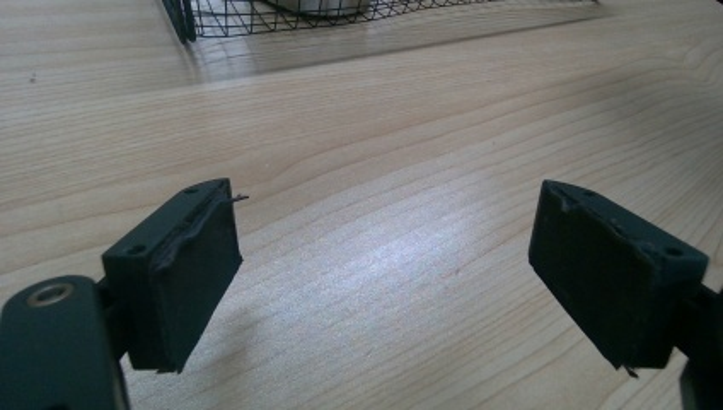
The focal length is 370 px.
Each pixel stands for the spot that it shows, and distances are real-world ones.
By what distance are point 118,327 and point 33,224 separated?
9.7 centimetres

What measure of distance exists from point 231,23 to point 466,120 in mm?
146

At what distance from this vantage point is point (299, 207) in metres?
0.15

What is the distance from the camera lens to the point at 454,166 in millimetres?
184

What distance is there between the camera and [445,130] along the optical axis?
0.648 ft

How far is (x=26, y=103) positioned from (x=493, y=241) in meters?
0.21

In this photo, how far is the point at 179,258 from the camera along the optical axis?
0.07 meters

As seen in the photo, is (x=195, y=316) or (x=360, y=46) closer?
(x=195, y=316)

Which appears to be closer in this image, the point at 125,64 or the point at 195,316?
the point at 195,316

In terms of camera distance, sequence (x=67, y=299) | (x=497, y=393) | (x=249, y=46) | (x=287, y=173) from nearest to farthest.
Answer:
1. (x=67, y=299)
2. (x=497, y=393)
3. (x=287, y=173)
4. (x=249, y=46)

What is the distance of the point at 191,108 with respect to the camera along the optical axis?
17.1 centimetres

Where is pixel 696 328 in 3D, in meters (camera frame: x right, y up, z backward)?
(0.058, -0.021, -0.063)

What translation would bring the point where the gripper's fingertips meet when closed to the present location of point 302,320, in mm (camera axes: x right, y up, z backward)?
(-31, -34, -16)

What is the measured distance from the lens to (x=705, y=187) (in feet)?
0.71

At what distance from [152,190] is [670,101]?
0.34 meters

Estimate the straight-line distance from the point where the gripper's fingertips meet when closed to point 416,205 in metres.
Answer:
0.06

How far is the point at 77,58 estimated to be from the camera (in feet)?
0.57

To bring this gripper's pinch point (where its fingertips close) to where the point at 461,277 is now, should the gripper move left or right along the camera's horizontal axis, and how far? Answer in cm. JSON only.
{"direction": "right", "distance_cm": 3.1}

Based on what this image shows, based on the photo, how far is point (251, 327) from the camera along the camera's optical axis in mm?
124

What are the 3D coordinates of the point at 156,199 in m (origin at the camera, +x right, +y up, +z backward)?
(-0.079, 0.002, -0.143)

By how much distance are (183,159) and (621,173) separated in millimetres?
229

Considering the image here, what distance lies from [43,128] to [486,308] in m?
0.19

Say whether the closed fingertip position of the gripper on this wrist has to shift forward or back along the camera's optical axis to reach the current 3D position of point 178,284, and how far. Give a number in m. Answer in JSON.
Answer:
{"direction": "back", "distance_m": 0.041}

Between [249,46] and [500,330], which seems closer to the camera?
[500,330]

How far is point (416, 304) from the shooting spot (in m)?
0.14

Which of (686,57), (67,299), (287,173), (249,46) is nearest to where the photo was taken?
(67,299)

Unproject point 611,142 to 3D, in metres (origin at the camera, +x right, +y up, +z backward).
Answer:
(0.152, 0.037, -0.222)
